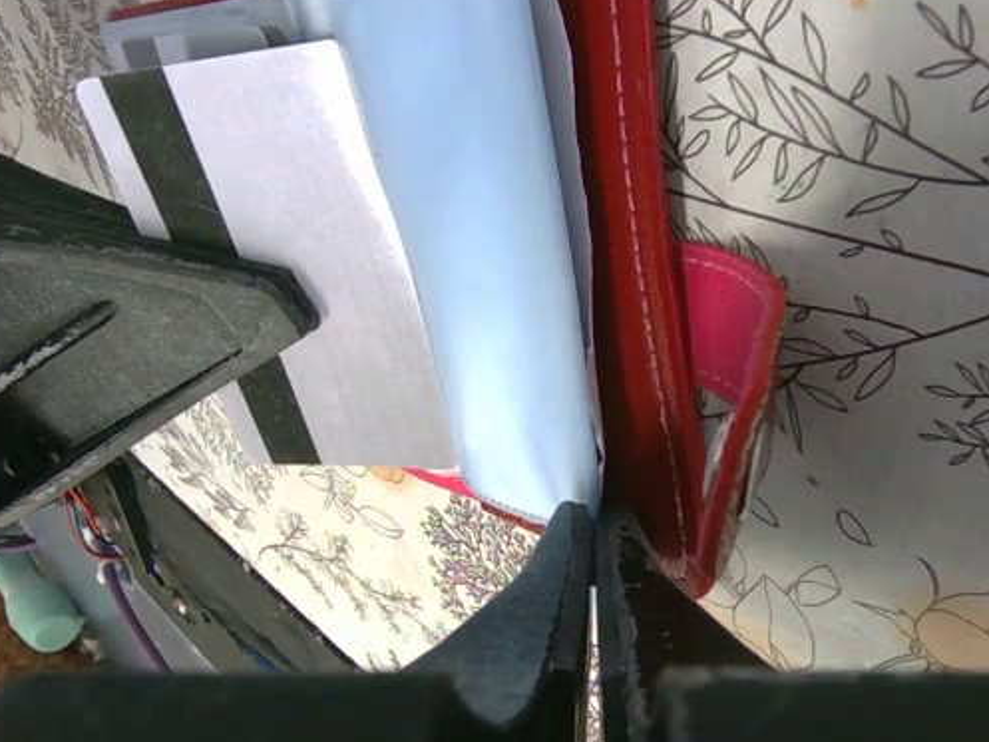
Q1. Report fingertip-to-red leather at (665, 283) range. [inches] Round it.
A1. 2 inches

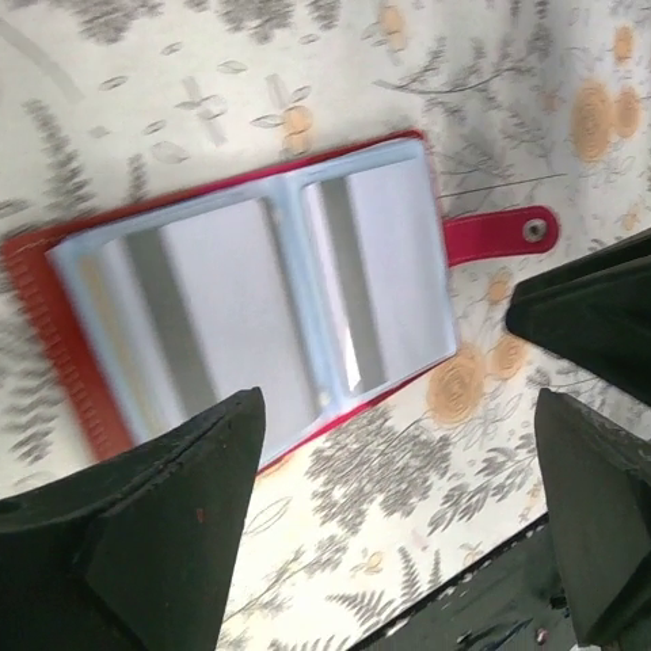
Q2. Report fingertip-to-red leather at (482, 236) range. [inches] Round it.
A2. 6 inches

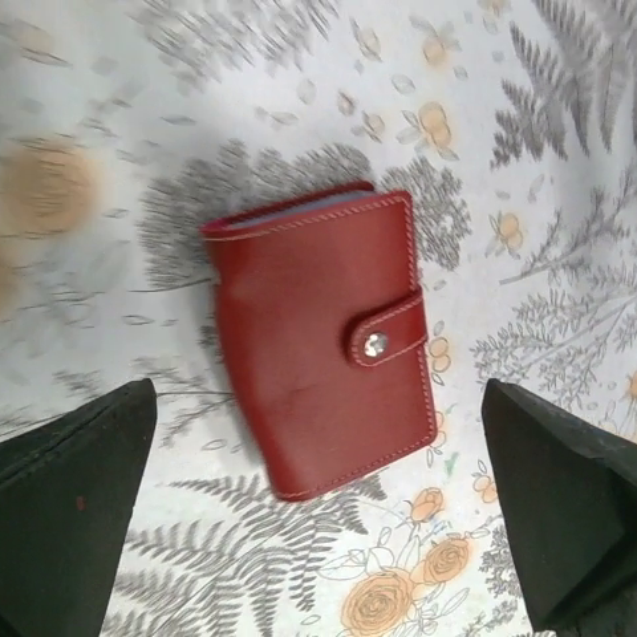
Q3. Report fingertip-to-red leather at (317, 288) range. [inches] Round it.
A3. 2 inches

